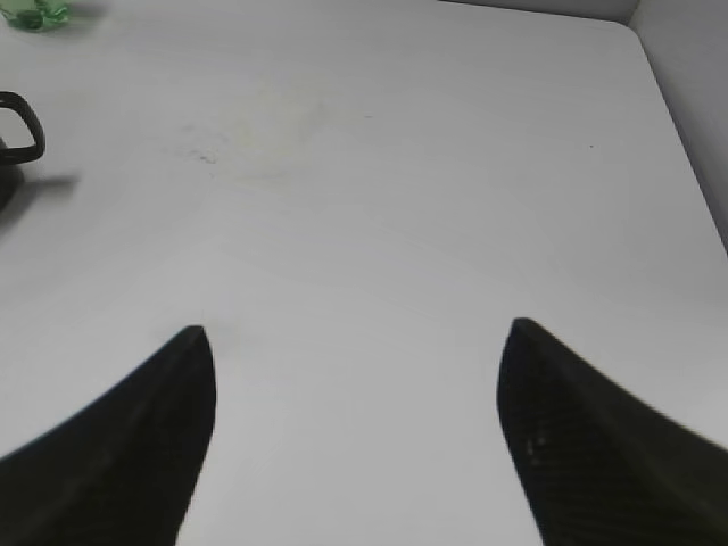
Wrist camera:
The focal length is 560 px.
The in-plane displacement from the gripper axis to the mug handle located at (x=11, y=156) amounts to 230 millimetres to the left and 25 millimetres down.
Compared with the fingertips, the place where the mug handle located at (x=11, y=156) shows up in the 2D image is higher.
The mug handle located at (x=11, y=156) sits 362 millimetres from the gripper's fingertips.
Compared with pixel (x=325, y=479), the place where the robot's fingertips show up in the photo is higher.
